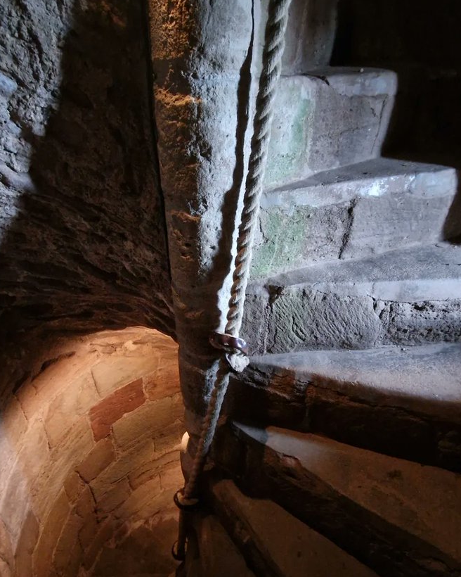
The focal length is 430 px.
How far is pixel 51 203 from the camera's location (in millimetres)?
1174

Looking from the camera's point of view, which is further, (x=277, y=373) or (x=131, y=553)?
(x=131, y=553)

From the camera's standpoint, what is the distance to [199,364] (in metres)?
1.27

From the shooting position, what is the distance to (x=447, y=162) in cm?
148

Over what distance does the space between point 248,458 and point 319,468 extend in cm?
26

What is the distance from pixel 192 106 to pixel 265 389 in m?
0.80

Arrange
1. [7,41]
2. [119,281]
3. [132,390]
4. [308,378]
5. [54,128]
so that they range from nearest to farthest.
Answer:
[7,41]
[54,128]
[308,378]
[119,281]
[132,390]

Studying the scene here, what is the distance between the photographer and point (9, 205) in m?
1.12

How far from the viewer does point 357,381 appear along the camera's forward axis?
46.0 inches

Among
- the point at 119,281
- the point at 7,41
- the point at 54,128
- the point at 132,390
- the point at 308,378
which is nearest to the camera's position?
the point at 7,41

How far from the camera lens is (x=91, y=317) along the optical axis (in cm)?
183

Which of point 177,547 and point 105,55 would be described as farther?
point 177,547

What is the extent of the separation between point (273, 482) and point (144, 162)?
98cm

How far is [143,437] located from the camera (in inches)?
115

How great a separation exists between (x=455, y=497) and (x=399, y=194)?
857 millimetres

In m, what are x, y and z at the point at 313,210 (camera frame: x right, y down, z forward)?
(0.23, -0.22, 1.25)

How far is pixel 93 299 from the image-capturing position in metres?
1.66

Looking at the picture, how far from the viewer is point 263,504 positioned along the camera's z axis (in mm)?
1335

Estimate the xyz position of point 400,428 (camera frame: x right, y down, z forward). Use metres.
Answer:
(0.45, 0.38, 1.14)

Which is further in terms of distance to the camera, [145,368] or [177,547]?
[145,368]

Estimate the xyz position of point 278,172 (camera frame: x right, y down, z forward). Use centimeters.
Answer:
(14, -32, 127)

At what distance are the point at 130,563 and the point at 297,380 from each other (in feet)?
7.93

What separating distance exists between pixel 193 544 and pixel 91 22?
1.79 meters
